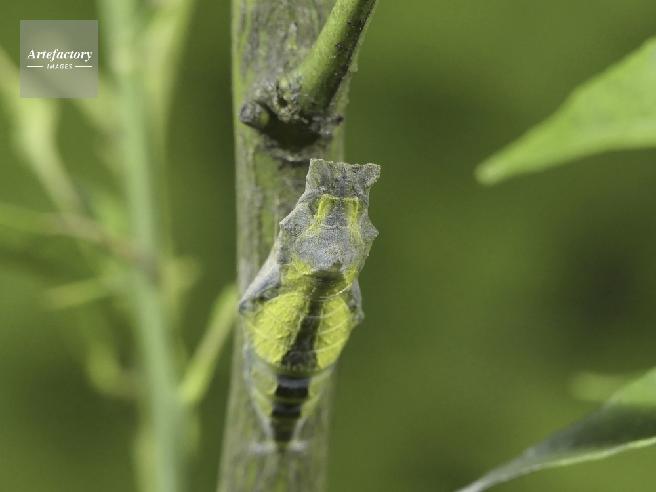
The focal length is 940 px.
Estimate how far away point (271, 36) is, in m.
0.102
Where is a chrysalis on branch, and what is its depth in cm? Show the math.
Position in the image: (306, 296)
Endpoints: (271, 438), (346, 164)
Apparent span = sqrt((346 - 271)^2 + (438 - 164)^2) = 284 px
Real span ≈ 3.0 cm
Depth = focal length * real span / apparent span = 940 * 3.0 / 284 = 9.9 cm
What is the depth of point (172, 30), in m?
0.136
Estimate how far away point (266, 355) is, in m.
0.105
